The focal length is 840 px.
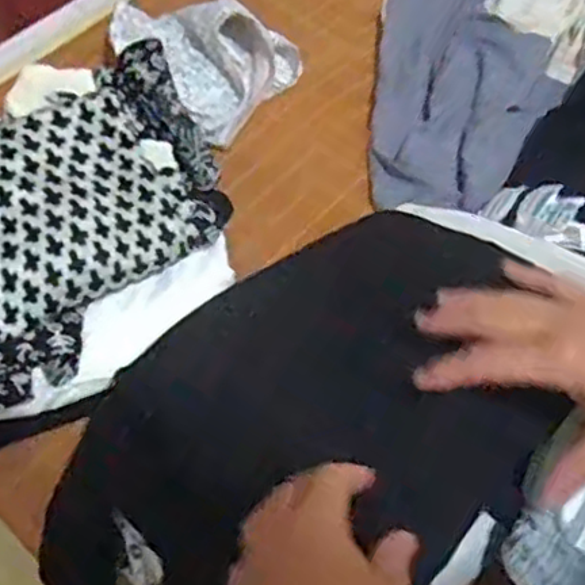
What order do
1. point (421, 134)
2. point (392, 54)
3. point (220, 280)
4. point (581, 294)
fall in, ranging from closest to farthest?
point (581, 294) < point (220, 280) < point (421, 134) < point (392, 54)

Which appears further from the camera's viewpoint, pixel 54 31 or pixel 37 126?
pixel 54 31

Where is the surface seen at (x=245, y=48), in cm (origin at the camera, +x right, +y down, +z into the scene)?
(-4.2, -22.1, 74.3)

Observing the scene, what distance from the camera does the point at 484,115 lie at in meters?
0.71

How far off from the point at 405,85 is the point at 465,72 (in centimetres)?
5.4

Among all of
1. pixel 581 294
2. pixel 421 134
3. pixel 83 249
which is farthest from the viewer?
pixel 421 134

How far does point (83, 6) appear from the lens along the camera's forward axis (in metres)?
0.81

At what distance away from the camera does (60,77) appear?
1.997ft

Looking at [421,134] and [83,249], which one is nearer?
[83,249]

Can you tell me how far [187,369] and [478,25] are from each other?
0.43 meters

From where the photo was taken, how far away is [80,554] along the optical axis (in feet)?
1.84

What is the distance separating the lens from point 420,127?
70.6cm

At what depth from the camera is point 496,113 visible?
0.71m

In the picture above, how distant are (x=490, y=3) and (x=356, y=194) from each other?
236 millimetres

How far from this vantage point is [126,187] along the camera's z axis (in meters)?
0.58

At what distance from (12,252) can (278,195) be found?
223mm

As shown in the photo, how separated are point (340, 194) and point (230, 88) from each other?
5.23 inches

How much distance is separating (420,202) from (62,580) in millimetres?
375

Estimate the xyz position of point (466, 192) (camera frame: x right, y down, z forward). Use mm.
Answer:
(141, -81, 671)

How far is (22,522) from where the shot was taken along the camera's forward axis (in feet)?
1.90

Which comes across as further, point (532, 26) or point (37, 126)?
point (532, 26)

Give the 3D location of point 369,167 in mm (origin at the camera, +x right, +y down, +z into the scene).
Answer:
(65, -108, 707)

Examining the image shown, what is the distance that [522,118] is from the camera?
2.320ft
